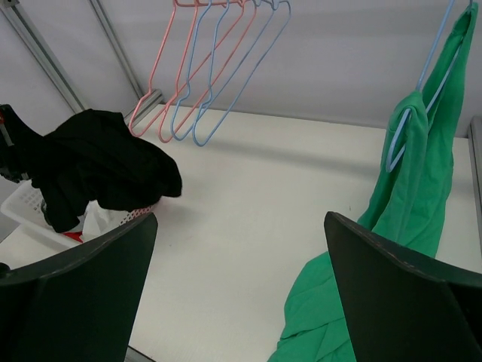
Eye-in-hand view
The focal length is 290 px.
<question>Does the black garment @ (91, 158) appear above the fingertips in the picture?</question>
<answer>yes</answer>
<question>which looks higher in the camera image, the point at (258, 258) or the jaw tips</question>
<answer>the jaw tips</answer>
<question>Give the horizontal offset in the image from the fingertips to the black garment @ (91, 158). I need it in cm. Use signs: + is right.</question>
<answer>-20.9</answer>
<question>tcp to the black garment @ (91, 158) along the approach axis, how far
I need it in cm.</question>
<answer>20.5</answer>
